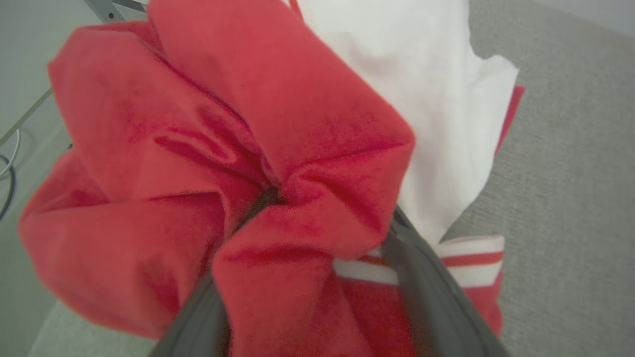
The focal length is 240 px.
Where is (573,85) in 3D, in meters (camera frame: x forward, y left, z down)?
(0.124, -0.143, -0.058)

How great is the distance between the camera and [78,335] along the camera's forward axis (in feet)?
0.294

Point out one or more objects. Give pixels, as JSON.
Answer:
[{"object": "bunched red-and-white garment", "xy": [173, 149]}]

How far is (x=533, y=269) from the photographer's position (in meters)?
0.089

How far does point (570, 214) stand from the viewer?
0.316 ft

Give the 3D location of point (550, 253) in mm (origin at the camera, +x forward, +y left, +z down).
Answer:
(91, -93, 26)

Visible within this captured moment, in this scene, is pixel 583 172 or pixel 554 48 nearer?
pixel 583 172

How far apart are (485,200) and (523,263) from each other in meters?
0.027

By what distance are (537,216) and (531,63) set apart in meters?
0.095

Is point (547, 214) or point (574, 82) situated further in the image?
point (574, 82)

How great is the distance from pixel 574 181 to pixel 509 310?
6.9 centimetres

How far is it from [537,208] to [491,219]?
0.022 m

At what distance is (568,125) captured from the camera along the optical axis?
0.113 metres

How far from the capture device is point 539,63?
0.130 metres

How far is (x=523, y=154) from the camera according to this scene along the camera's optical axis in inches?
4.22

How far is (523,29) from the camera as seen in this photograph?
141 millimetres

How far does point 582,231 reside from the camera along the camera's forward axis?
0.094 meters
